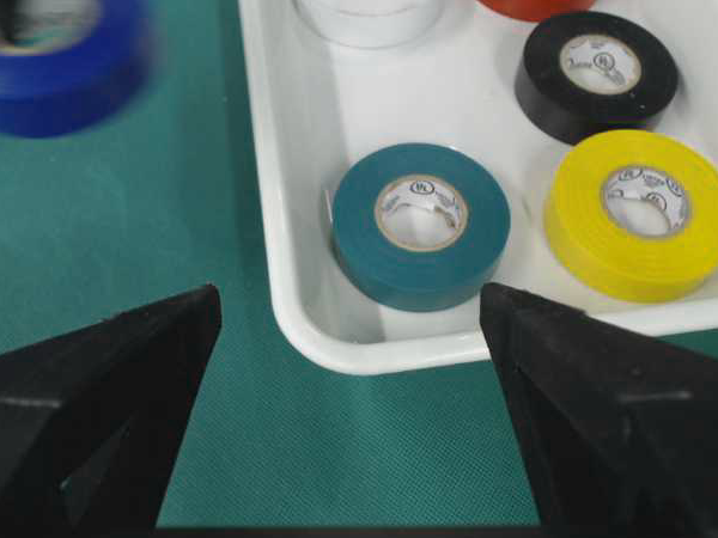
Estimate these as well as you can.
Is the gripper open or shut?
Open
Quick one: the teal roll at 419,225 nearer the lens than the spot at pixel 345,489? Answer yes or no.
no
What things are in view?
Rolls of coloured tape, a white tray, a green surface and black gripper fingers
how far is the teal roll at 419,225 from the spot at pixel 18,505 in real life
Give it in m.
0.259 m
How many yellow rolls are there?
There is one yellow roll.
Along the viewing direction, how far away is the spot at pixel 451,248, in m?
0.303 m
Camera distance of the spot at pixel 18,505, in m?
0.081 m
